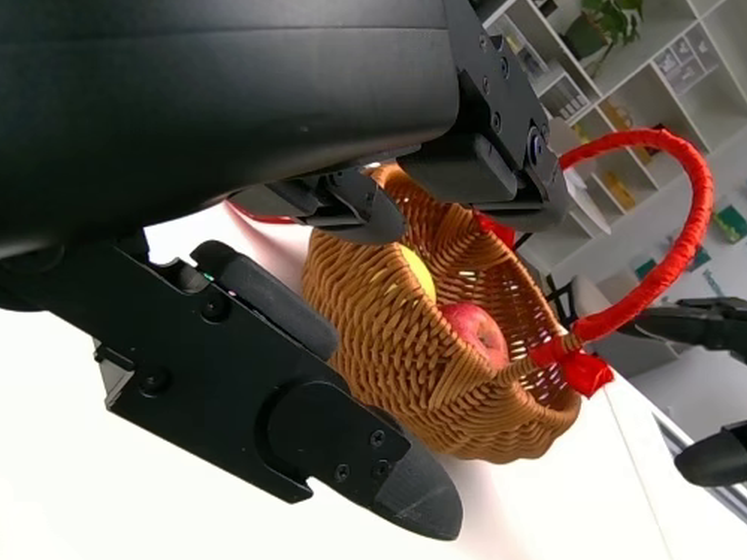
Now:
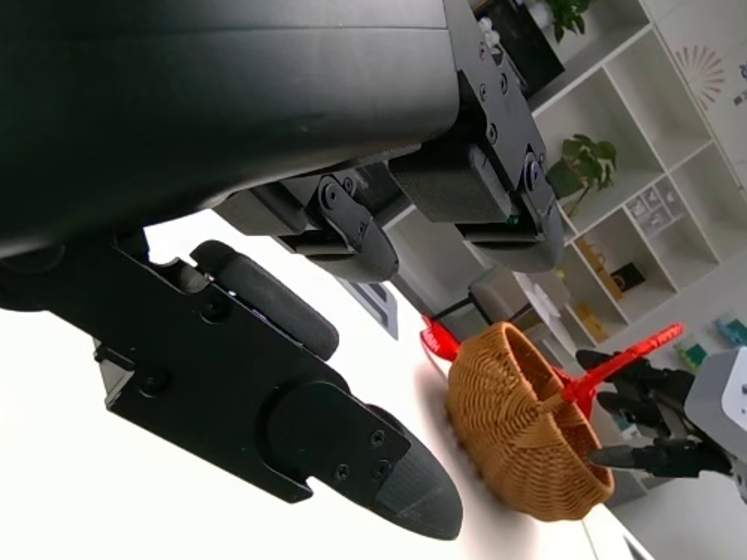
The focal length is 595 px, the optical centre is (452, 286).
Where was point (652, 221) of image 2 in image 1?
[682, 76]
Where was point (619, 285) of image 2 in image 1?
[647, 149]
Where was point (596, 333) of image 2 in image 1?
[625, 201]
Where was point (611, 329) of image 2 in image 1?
[640, 195]
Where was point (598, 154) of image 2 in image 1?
[622, 4]
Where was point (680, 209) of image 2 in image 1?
[713, 60]
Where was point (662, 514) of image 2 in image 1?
[695, 378]
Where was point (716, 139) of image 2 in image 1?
out of view
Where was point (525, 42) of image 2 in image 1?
out of view
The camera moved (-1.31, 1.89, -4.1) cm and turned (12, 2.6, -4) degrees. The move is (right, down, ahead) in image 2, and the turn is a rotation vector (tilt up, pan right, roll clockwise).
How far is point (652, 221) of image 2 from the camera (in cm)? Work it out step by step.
In image 1: (682, 76)
Lens distortion: small
Without the rotation = (682, 76) rotated by (-12, -2.6, 4) degrees = (651, 225)
Shift in y = 225 - 221 = 4 px, too small to triangulate
Estimated depth ≈ 394.8 cm
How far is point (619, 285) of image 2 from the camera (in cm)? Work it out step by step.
In image 1: (647, 149)
Lens distortion: small
Without the rotation = (647, 149) rotated by (-12, -2.6, 4) degrees = (618, 289)
Shift in y = 289 - 285 = 4 px, too small to triangulate
Estimated depth ≈ 421.9 cm
